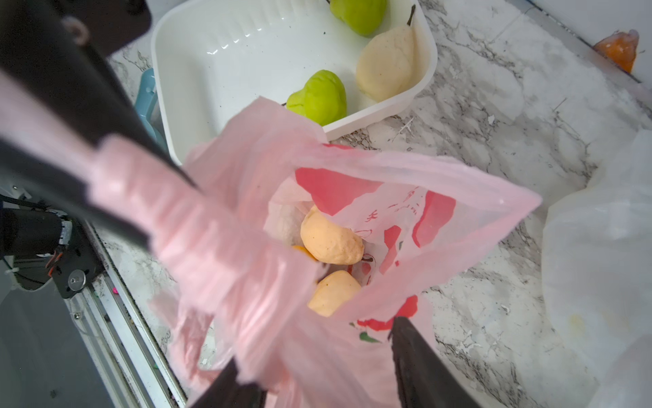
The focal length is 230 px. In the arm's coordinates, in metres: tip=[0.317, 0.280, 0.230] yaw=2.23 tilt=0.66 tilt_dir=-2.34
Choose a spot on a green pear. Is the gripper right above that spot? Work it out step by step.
Green pear: at (361, 13)
Spot straight below the gripper: (345, 278)
Gap right in the image ≈ 0.025 m
Gap up in the image ≈ 0.333 m
Image right, in the arm's axes = (cos(yaw), sin(yaw)) = (cos(2.23), sin(2.23)) = (-0.612, 0.790)
Image up, in the arm's axes = (-sin(yaw), cos(yaw)) = (-0.790, -0.612)
Move = gap right * image right + gap up * image up = 0.025 * (-0.612, 0.790) + 0.333 * (-0.790, -0.612) = (-0.278, -0.184) m
Target = tip + move = (0.317, 0.280) + (-0.278, -0.184) = (0.039, 0.096) m
Distance to move = sqrt((-0.278)^2 + (-0.184)^2) = 0.333 m
Lined up (within 0.02 m)? 0.333 >= 0.02, so no
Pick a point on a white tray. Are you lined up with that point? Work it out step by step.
White tray: at (234, 51)
Spot straight below the gripper: (345, 278)
Gap right in the image ≈ -0.183 m
Gap up in the image ≈ 0.333 m
Image right, in the arm's axes = (cos(yaw), sin(yaw)) = (cos(2.23), sin(2.23)) = (-0.612, 0.790)
Image up, in the arm's axes = (-sin(yaw), cos(yaw)) = (-0.790, -0.612)
Move = gap right * image right + gap up * image up = -0.183 * (-0.612, 0.790) + 0.333 * (-0.790, -0.612) = (-0.151, -0.348) m
Target = tip + move = (0.317, 0.280) + (-0.151, -0.348) = (0.166, -0.068) m
Distance to move = sqrt((-0.151)^2 + (-0.348)^2) = 0.379 m
Lined up (within 0.02 m)? 0.379 >= 0.02, so no
